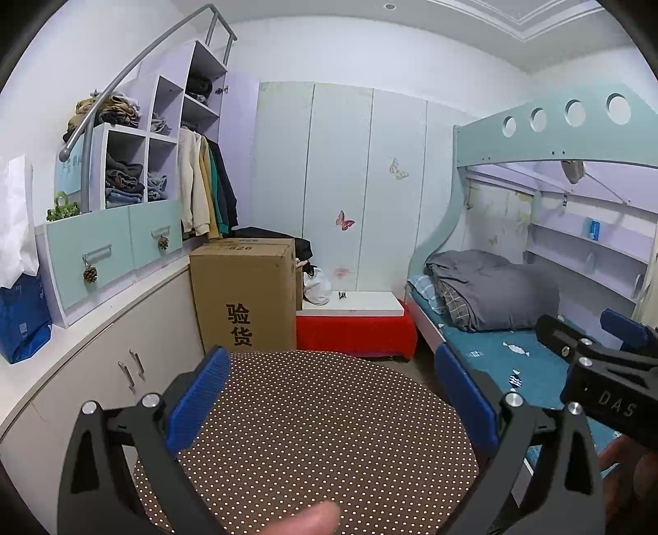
Camera-to-spot at pixel (365, 403) range?
A: 27.2 cm B: 44.3 cm
-> B
I need to know if the brown dotted cloth at pixel (312, 432) is closer than 70 cm to the camera.
A: No B: Yes
-> B
Find the distance between the spot at pixel (266, 418) and the camera.
A: 23.7 cm B: 14.3 cm C: 39.2 cm
-> C
From the brown dotted cloth at pixel (312, 432), how far is the spot at pixel (266, 418)?
A: 13.8 cm B: 8.8 cm
-> B
closer to camera: the spot at pixel (388, 454) or the spot at pixel (437, 153)?
A: the spot at pixel (388, 454) B: the spot at pixel (437, 153)
-> A
Say the depth of the spot at pixel (267, 82).
A: 487.5 cm B: 255.4 cm C: 133.8 cm D: 930.3 cm
-> C
Is the spot at pixel (251, 73) further back in the scene than the spot at pixel (515, 347)?
A: Yes B: No
-> A
How far does the spot at pixel (365, 403) sit from the spot at pixel (437, 153)?
A: 94.5 cm B: 170.5 cm C: 307.6 cm D: 555.1 cm
-> B
